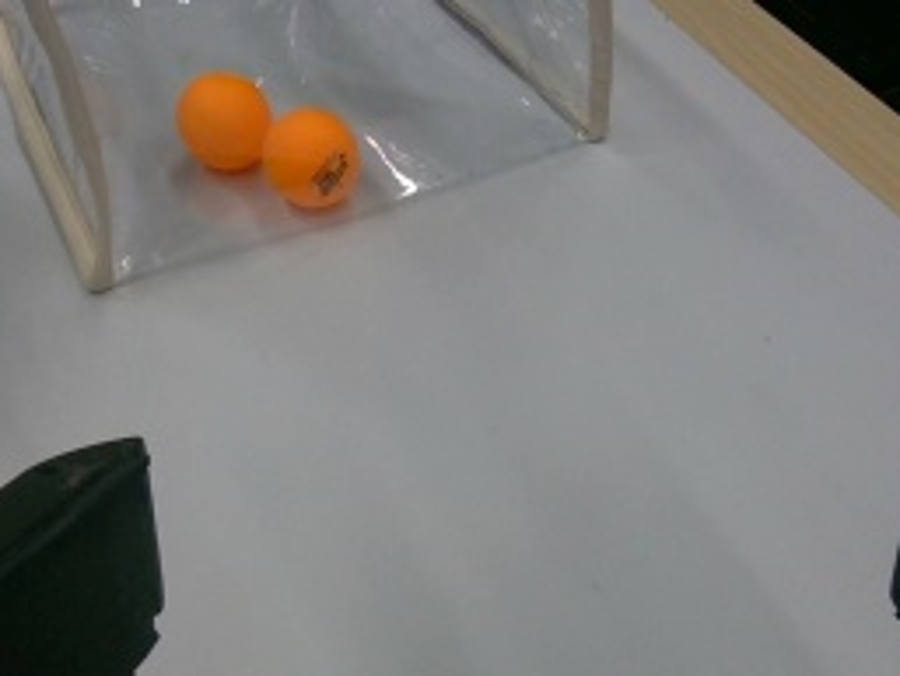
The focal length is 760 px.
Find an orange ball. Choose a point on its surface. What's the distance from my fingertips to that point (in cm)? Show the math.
Where the fingertips would meet: at (521, 463), depth ≈ 11.2 cm
Orange ball: at (309, 155), depth ≈ 31.0 cm
Ahead = object depth − fingertip depth = 31.0 − 11.2 = 19.8 cm
Right of the fingertips ≈ -7.0 cm
Down from the fingertips ≈ -11.4 cm
Distance = √(ahead² + right² + down²) = √(19.8² + (-7.0)² + (-11.4)²) = 23.9 cm
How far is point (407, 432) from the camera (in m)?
0.276
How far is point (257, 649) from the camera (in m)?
0.231
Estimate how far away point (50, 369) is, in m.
0.279
